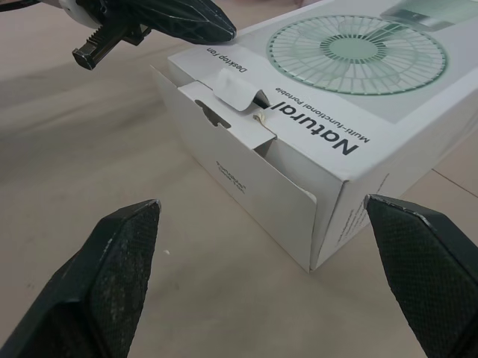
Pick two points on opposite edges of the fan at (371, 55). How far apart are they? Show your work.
Physical size ≈ 10.9 cm
Endpoints: (268, 55), (445, 55)
Size in the image = 445 - 268 = 177 px
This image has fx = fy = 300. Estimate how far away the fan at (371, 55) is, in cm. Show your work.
Depth = focal length · physical size / size in the image = 300 · 10.9 / 177 = 18.5 cm
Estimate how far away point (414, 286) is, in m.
0.074
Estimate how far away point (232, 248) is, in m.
0.196
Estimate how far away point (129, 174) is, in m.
0.244
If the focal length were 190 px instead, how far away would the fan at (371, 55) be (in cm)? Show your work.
Depth = focal length · physical size / size in the image = 190 · 10.9 / 177 = 11.7 cm
